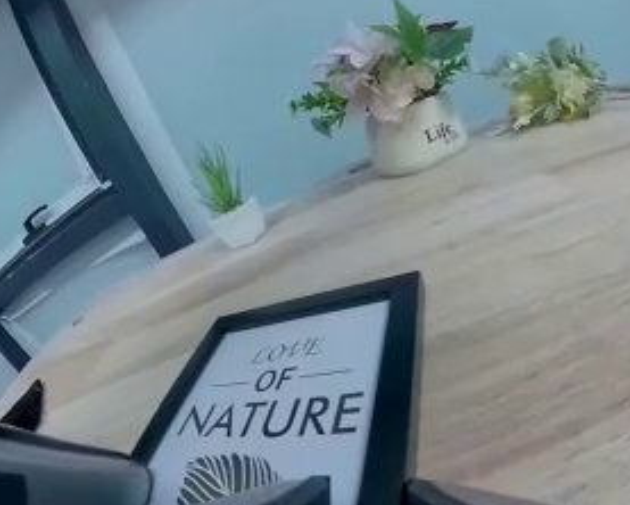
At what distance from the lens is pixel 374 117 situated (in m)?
0.383

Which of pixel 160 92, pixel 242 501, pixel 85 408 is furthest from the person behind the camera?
pixel 160 92

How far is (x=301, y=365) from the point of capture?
0.510 feet

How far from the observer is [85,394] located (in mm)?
284

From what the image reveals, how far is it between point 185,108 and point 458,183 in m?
0.795

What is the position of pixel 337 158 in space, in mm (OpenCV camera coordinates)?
(57, -251, 911)

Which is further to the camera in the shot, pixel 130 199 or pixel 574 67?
pixel 130 199

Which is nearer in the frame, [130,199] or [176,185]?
[130,199]

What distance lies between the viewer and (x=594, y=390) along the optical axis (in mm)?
91

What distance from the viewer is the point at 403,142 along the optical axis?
38.5 centimetres

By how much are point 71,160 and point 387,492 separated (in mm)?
1158

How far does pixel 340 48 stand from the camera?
34.9 centimetres

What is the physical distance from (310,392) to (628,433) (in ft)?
0.409

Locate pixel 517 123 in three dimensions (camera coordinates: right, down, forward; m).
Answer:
(0.241, -0.167, 0.373)

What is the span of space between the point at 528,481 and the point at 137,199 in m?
0.966

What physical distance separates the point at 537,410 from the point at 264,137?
901 mm

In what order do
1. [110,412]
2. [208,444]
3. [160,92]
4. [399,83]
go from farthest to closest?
[160,92] → [399,83] → [110,412] → [208,444]

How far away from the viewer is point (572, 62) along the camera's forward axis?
35.4cm

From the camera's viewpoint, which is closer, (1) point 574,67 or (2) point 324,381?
(2) point 324,381

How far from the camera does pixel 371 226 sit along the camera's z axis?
1.016 feet

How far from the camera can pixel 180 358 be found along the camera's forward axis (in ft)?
0.836

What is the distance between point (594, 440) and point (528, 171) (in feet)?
0.852

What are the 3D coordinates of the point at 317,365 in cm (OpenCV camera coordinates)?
(0.0, 5.2, 15.2)
